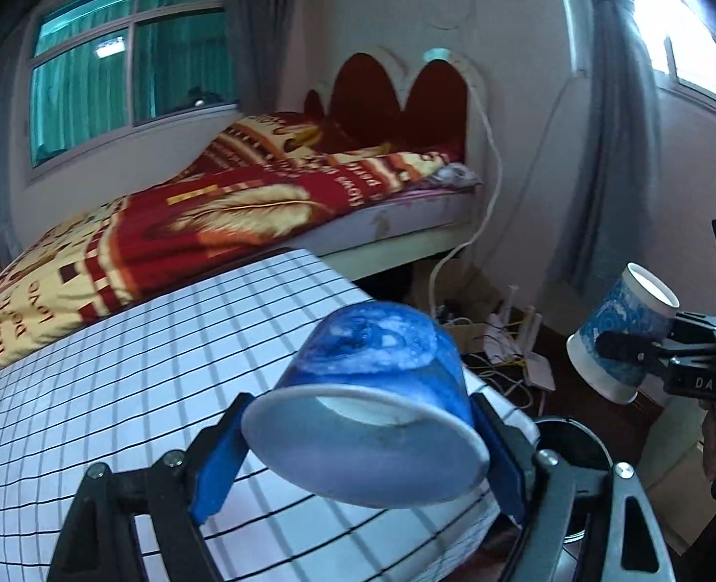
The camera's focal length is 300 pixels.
I want to know how far the white grid cloth at x=123, y=375 is from the camera.
1. 19 inches 2. 11 inches
Answer: 2. 11 inches
The bed at x=221, y=213 and the blue paper cup at x=368, y=355: which one is nearer to the camera?
1. the bed 2. the blue paper cup
Answer: 2. the blue paper cup
Measure how far the bed at x=221, y=213 and the white grid cloth at x=123, y=375 are from each other.
1. 56 inches 2. 29 inches 3. 15 inches 4. 8 inches
Answer: 3. 15 inches
Please tell me the depth of the surface at x=275, y=64 as seen from the camera.
1. 41 inches 2. 61 inches
Answer: 2. 61 inches
So how far away from us is the surface at x=328, y=237 in this picture?
1. 28 inches 2. 14 inches 3. 54 inches
Answer: 1. 28 inches
Compute the depth difference, the surface at x=174, y=250 minus the surface at x=295, y=348.
1. 4 inches 2. 7 inches
Answer: 2. 7 inches
Quick one: the surface at x=330, y=364 nearer the lens than the surface at x=229, y=188?
1. No 2. Yes
Answer: 2. Yes
